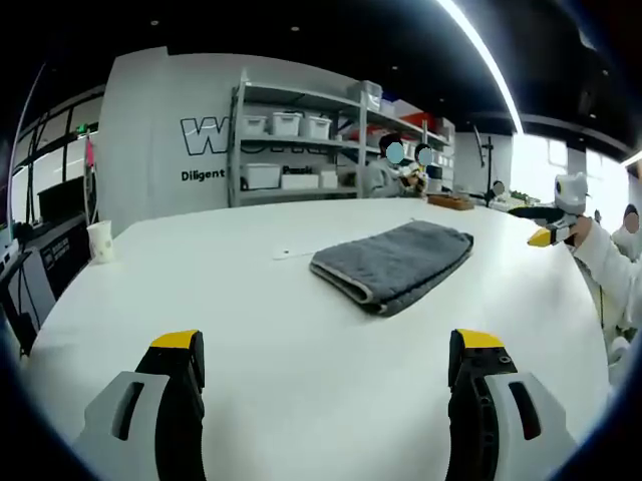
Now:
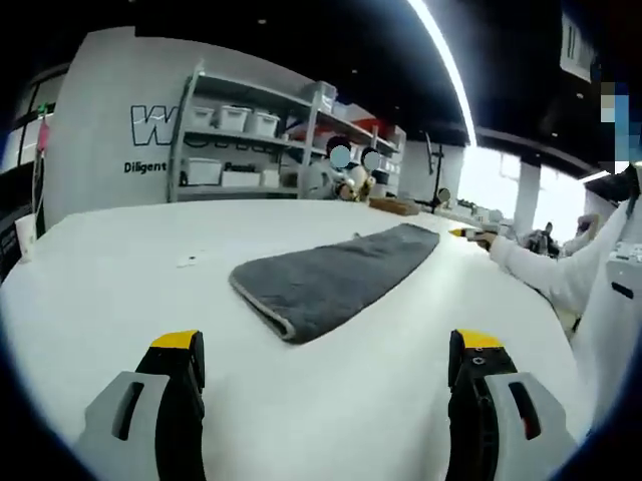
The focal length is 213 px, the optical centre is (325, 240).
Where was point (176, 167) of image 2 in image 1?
[235, 174]
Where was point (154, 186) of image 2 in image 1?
[215, 192]
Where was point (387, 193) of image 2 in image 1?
[443, 188]
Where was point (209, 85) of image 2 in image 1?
[257, 94]
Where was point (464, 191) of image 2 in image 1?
[516, 182]
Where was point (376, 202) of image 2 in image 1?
[434, 199]
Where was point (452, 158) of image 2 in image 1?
[502, 148]
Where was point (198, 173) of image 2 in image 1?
[257, 178]
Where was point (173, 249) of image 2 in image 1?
[264, 245]
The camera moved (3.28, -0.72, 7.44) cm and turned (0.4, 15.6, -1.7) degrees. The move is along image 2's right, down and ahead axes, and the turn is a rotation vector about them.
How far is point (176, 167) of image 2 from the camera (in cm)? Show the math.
Match in image 1: (235, 174)
Lens distortion: too large to triangulate
Depth by eye ≈ 143.6 cm
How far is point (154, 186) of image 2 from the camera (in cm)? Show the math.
Match in image 1: (215, 192)
Lens distortion: too large to triangulate
Depth by eye ≈ 172.7 cm
